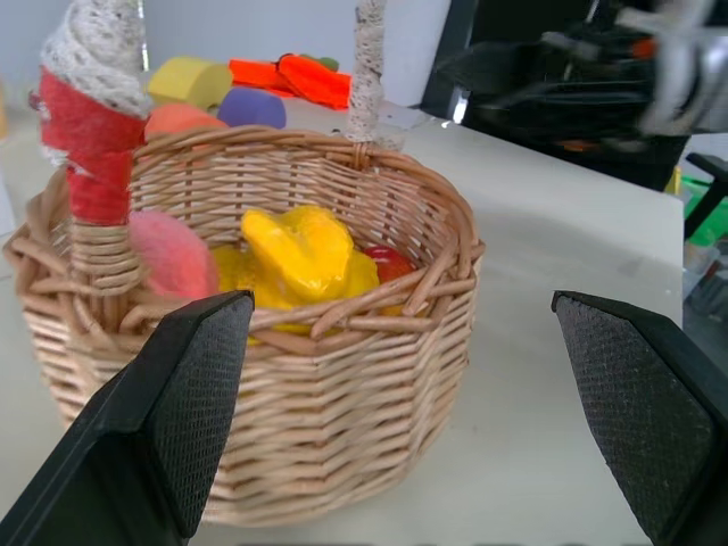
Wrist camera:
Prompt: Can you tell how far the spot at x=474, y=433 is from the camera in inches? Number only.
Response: 9.4

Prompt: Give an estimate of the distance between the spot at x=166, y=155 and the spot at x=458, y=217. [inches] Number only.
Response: 6.3

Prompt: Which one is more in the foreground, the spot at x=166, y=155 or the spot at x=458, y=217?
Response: spot at x=458, y=217

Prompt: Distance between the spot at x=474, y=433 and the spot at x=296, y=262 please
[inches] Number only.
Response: 5.2

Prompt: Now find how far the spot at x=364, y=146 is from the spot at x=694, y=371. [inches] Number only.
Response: 9.1

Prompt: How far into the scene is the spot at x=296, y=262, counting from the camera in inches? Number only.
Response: 7.7

